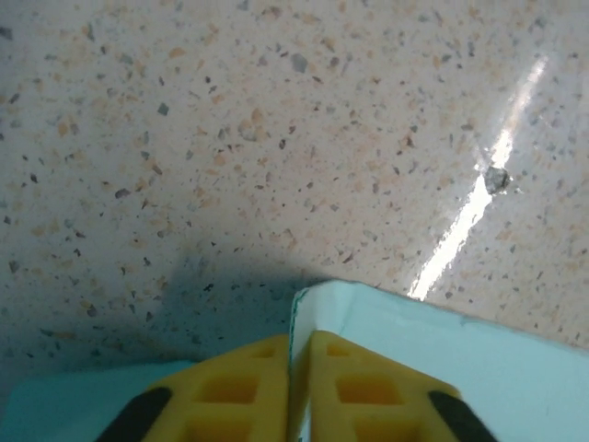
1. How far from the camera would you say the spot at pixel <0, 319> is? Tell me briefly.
Looks like 3.9 in.
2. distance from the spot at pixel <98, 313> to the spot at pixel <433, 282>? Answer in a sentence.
It comes to 4.1 in.
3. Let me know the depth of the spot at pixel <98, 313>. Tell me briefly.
About 4.1 in from the camera.
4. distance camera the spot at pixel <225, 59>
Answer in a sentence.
The spot at pixel <225, 59> sits about 3.8 in away.
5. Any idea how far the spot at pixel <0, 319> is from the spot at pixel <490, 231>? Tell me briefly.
5.9 in or so.
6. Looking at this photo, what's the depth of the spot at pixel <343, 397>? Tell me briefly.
2.8 in from the camera.
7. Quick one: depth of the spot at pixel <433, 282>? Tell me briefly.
4.6 in.
